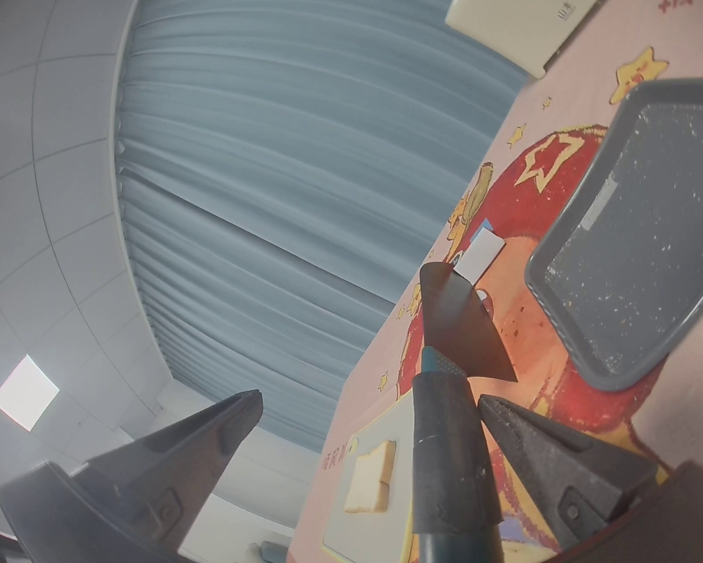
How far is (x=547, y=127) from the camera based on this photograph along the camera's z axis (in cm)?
16.9

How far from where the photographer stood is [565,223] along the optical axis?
0.11 m

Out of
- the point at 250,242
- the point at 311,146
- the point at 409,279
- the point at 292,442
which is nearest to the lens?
the point at 311,146

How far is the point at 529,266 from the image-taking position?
13.0 cm

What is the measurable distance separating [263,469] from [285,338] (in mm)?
2433

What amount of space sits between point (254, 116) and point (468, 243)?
106.6 centimetres

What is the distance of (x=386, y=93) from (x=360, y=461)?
1036 mm

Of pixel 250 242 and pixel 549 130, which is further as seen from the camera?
pixel 250 242

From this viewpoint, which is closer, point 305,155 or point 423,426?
point 423,426

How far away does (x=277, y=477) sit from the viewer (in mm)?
2498

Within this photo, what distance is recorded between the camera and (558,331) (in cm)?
8.7

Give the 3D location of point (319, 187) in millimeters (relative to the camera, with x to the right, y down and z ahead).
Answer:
(-145, -414, 983)

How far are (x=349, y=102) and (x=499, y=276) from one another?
89.7 centimetres

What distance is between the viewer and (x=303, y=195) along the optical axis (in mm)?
1012

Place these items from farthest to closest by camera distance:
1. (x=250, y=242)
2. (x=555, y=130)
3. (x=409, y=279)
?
(x=250, y=242) > (x=409, y=279) > (x=555, y=130)

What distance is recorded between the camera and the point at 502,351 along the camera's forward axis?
0.451 feet

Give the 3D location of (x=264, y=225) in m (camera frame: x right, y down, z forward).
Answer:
(-0.435, -0.277, 1.119)

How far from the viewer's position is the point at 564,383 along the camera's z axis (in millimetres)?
82

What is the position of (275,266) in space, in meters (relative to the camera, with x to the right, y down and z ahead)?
(-0.416, -0.083, 1.244)

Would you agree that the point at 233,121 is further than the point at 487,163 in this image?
Yes

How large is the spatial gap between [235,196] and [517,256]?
4.069 ft

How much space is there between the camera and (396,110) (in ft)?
2.39

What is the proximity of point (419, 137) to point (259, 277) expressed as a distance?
43.16 inches
